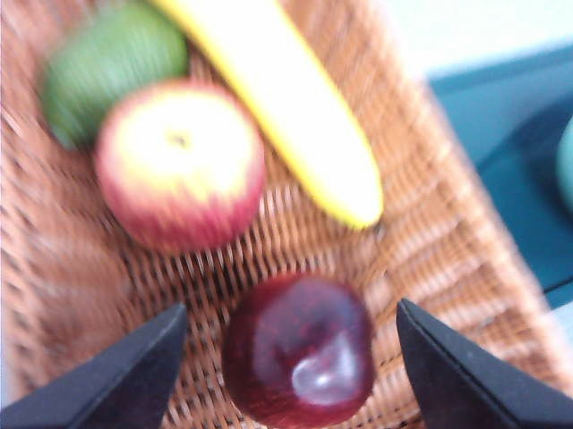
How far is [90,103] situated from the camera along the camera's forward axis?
0.603 ft

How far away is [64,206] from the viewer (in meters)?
0.182

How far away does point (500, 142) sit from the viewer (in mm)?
268

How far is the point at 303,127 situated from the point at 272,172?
43 mm

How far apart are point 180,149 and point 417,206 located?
11.4 centimetres

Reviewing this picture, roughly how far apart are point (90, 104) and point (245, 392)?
0.141m

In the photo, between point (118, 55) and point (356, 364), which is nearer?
point (356, 364)

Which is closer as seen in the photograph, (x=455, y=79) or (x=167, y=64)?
(x=167, y=64)

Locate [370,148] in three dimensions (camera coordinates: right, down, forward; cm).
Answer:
(4.1, -3.6, 21.8)

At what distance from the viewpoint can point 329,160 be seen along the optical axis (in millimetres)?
196

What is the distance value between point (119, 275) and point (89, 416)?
0.130 m

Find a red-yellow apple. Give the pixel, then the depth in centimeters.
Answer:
(181, 165), 15.3 centimeters

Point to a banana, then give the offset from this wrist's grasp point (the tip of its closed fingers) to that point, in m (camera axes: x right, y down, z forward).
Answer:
(282, 98), offset (-0.006, -0.085, 0.070)

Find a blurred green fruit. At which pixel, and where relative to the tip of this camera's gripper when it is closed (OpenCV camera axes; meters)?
(112, 70), offset (-0.082, -0.095, 0.060)

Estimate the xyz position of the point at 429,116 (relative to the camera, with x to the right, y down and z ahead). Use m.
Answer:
(0.064, -0.046, 0.191)

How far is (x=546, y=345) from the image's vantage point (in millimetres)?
160

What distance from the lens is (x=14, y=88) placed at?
0.607 ft

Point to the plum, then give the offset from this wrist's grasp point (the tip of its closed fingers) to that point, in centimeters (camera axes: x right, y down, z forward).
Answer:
[297,349], offset (0.1, 1.7, 1.7)

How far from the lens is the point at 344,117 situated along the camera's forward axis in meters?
0.203

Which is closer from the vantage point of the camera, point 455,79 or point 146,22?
point 146,22

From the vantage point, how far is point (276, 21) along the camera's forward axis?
198 mm
